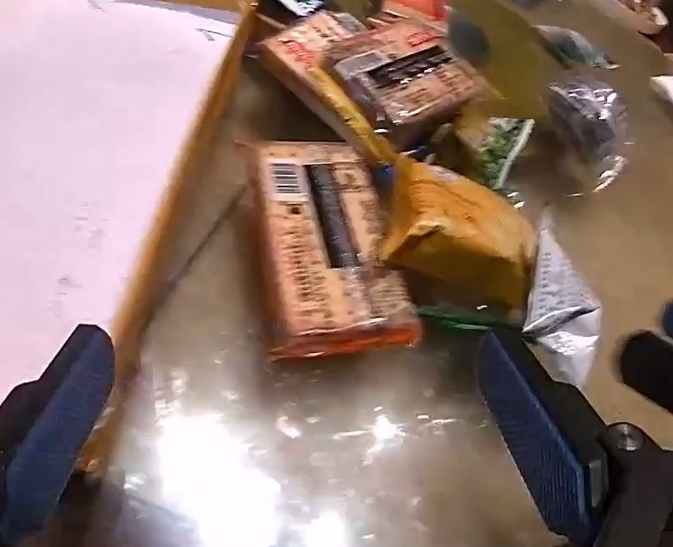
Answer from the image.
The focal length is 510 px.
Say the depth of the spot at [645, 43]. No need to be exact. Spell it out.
Twenty-eight inches

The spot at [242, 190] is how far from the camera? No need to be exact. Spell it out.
Eleven inches

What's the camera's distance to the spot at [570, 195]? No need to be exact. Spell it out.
Fifteen inches

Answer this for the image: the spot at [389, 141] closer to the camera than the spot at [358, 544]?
No

